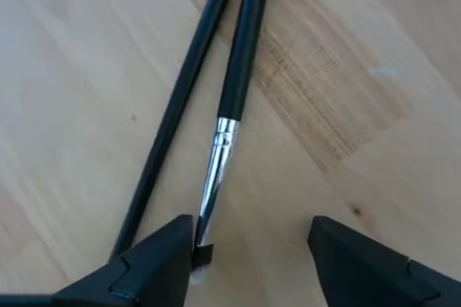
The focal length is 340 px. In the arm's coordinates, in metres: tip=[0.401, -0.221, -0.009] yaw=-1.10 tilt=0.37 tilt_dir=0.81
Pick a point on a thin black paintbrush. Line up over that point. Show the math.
Thin black paintbrush: at (216, 1)
Going straight down, the gripper lands at: (252, 230)
Offset right in the image ~ -0.009 m
Offset up in the image ~ 0.068 m
Image right, in the arm's axes = (cos(yaw), sin(yaw)) = (cos(-1.10), sin(-1.10)) = (0.454, -0.891)
Image up, in the arm's axes = (-sin(yaw), cos(yaw)) = (0.891, 0.454)
Move = offset right * image right + offset up * image up = -0.009 * (0.454, -0.891) + 0.068 * (0.891, 0.454) = (0.057, 0.039) m
Goal = tip + move = (0.401, -0.221) + (0.057, 0.039) = (0.458, -0.182) m
Distance to move = sqrt(0.057**2 + 0.039**2) = 0.069 m
Lined up before the move (within 0.02 m)? 0.069 >= 0.02, so no
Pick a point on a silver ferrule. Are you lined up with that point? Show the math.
Silver ferrule: at (228, 125)
Going straight down, the gripper lands at: (252, 230)
Offset right in the image ~ -0.006 m
Offset up in the image ~ 0.032 m
Image right, in the arm's axes = (cos(yaw), sin(yaw)) = (cos(-1.10), sin(-1.10)) = (0.454, -0.891)
Image up, in the arm's axes = (-sin(yaw), cos(yaw)) = (0.891, 0.454)
Move = offset right * image right + offset up * image up = -0.006 * (0.454, -0.891) + 0.032 * (0.891, 0.454) = (0.026, 0.020) m
Goal = tip + move = (0.401, -0.221) + (0.026, 0.020) = (0.427, -0.201) m
Distance to move = sqrt(0.026**2 + 0.020**2) = 0.033 m
Lined up (within 0.02 m)? 0.033 >= 0.02, so no
